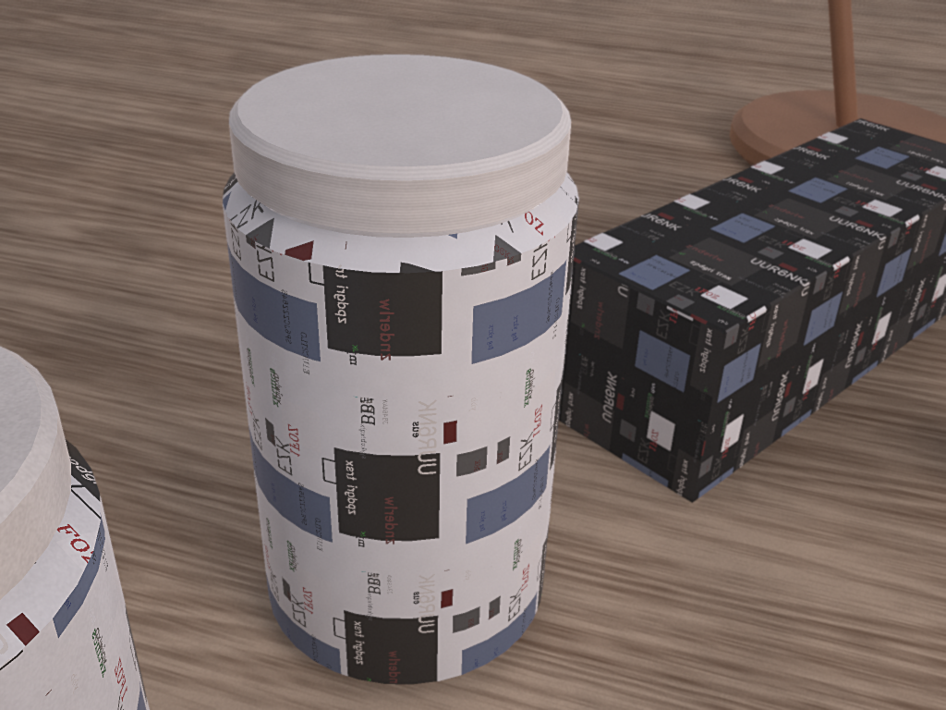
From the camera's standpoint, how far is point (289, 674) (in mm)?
274

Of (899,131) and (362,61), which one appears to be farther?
(899,131)

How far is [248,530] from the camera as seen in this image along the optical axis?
0.320 meters

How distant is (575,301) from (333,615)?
0.139 metres

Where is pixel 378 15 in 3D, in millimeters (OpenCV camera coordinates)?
(-77, -278, 827)

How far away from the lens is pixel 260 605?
0.965ft

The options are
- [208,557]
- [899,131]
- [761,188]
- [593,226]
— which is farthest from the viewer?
[593,226]

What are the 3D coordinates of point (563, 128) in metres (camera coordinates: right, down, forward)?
(0.019, -0.048, 0.213)

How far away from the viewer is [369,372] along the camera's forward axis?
0.211 meters

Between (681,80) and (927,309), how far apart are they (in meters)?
0.336

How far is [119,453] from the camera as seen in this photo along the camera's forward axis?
35.0 cm

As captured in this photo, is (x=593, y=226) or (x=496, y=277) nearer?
(x=496, y=277)

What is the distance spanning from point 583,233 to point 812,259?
0.579 ft

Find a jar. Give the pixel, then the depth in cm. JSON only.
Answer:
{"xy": [402, 351], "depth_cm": 20.8}

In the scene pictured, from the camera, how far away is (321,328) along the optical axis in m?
0.208

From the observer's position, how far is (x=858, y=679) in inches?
10.95

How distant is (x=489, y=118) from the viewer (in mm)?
214

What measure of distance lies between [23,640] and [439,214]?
10.3 cm
